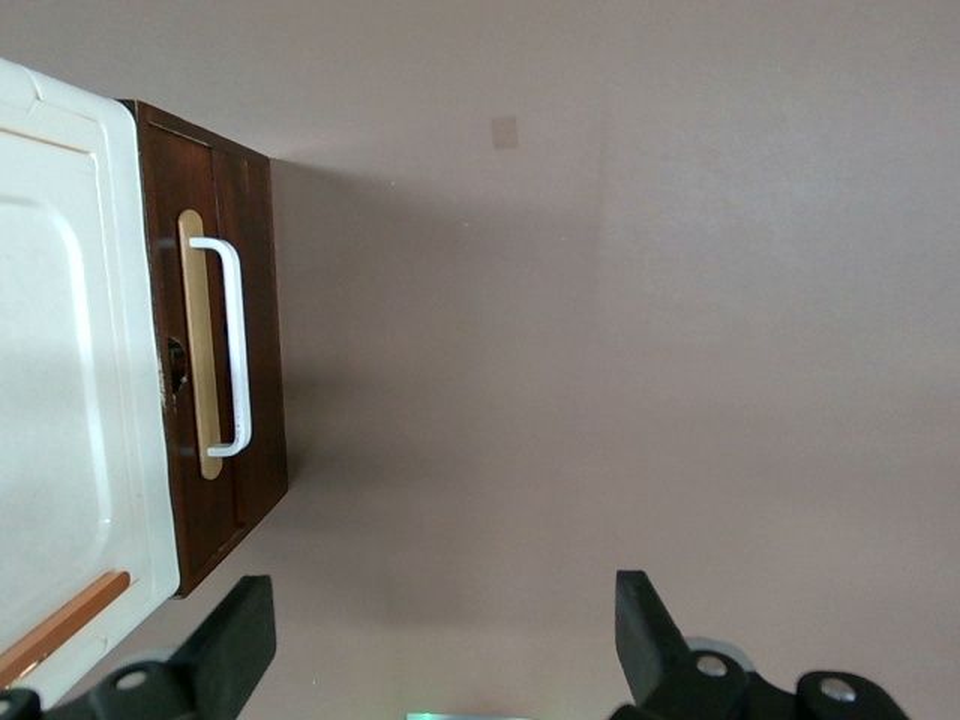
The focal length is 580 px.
**Looking down the gripper's axis, how far ahead of the tips is the white bar handle at (204,243)? (in centimeters)**
28.2 centimetres

**The white bar handle at (204,243) left of the gripper?**
yes

**Please report the up or down distance, in the wrist camera image, between the gripper's pointing line and the white bar handle at (204,243). (in centimeters)**
up by 9.8 centimetres

